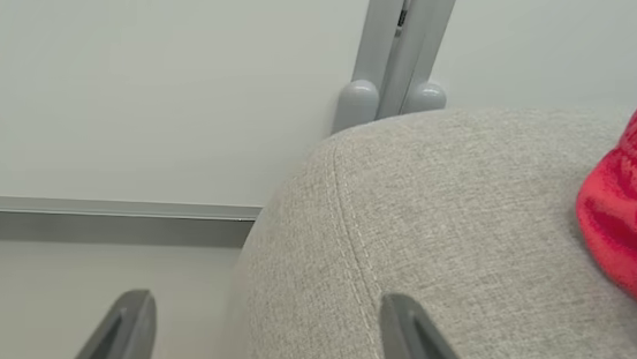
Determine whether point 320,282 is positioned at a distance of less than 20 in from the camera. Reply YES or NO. YES
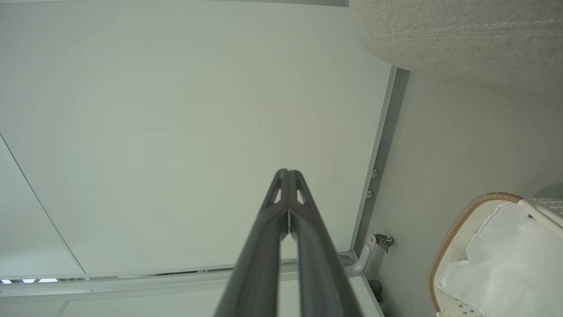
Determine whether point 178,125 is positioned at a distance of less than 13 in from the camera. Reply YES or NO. NO
